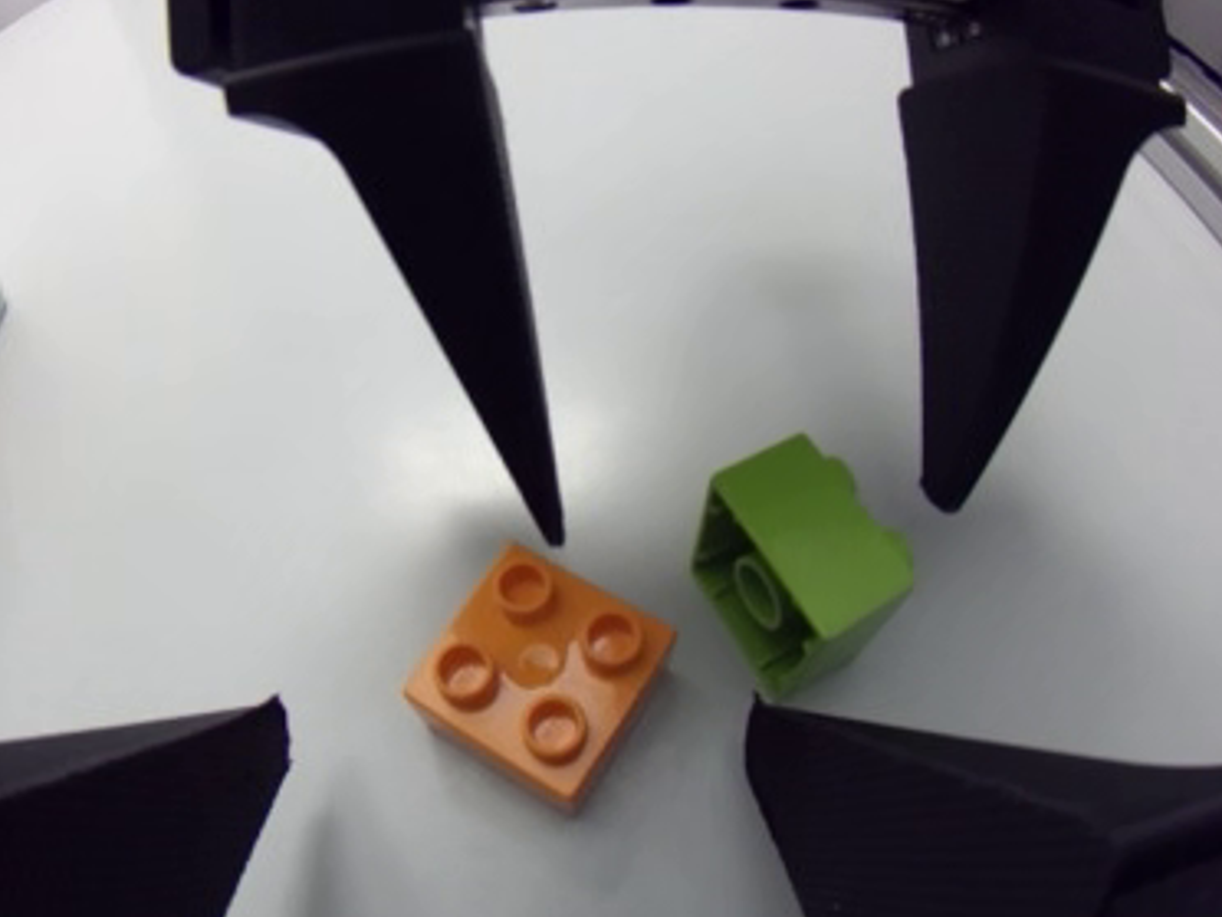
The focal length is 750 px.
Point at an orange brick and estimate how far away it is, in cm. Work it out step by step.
Pixel: (533, 678)
Opposite edges: (453, 618), (624, 723)
Size in pixels = √((624 − 453)² + (723 − 618)²) = 201 px
Physical size ≈ 3.1 cm
Depth = focal length × physical size / size in pixels = 750 × 3.1 / 201 = 11.6 cm
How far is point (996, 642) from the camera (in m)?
0.123
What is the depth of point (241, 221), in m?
0.213
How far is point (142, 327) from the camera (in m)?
0.194
